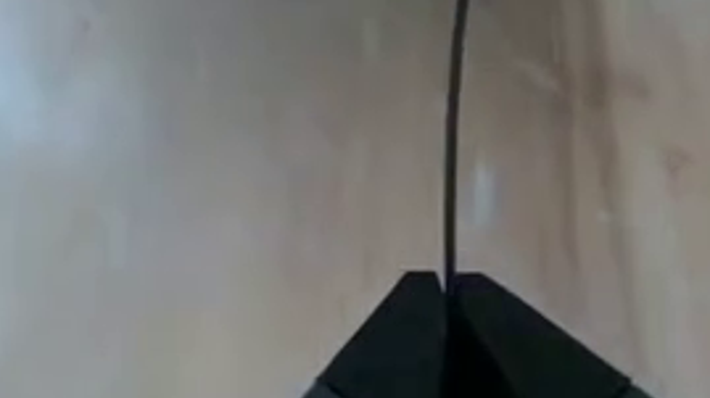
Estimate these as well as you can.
Input: Please identify which of point (x=481, y=46) and point (x=410, y=283) is nearest the camera.
Output: point (x=410, y=283)
Input: Where along the depth axis is point (x=513, y=130), counting from the camera?
Output: approx. 16.0 centimetres
Input: Could you check if point (x=605, y=264) is closer to the camera than 30 centimetres? Write 1 for yes and 0 for no.
Output: 1
